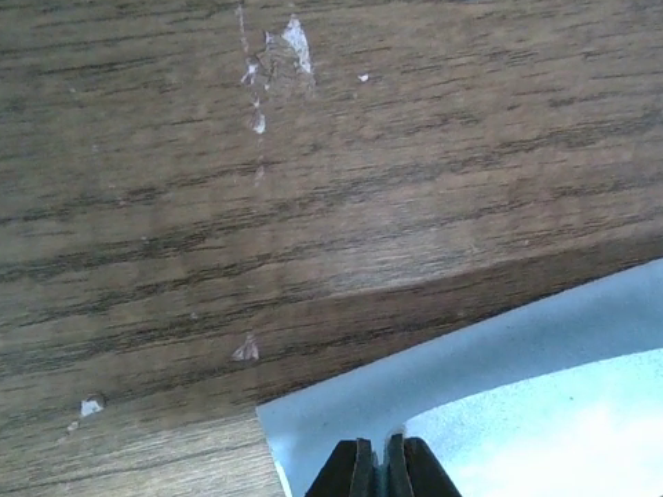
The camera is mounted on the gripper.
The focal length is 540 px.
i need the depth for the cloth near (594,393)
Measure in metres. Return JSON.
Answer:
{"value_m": 0.119}
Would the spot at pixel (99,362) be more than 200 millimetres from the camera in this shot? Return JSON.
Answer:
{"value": false}
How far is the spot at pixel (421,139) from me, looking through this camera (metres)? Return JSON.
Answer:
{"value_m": 0.117}
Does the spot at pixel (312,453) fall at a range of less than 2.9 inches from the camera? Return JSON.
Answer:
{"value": false}
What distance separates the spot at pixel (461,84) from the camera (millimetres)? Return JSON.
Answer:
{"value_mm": 116}
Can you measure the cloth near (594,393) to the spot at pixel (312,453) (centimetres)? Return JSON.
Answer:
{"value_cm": 6.6}
